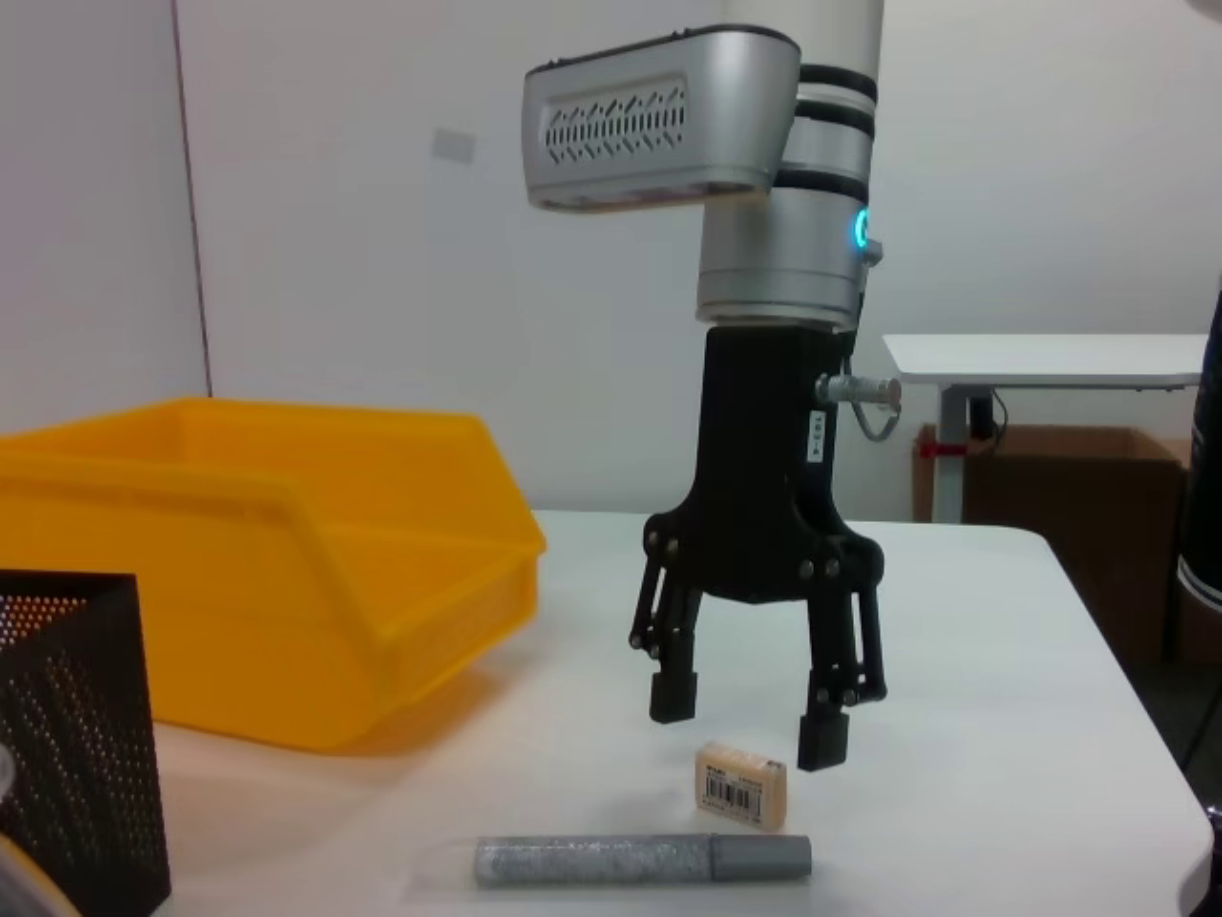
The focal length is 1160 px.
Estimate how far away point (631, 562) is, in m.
0.72
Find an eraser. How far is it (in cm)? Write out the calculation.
Pixel: (739, 788)
Edge pixels: (695, 771), (788, 802)
Span in pixels = sqrt((788 - 695)^2 + (802 - 771)^2) = 98 px
Actual span ≈ 3.4 cm
Depth = focal length * actual span / span in pixels = 1160 * 3.4 / 98 = 40.2 cm
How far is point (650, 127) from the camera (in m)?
0.32
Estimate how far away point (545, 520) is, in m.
0.83
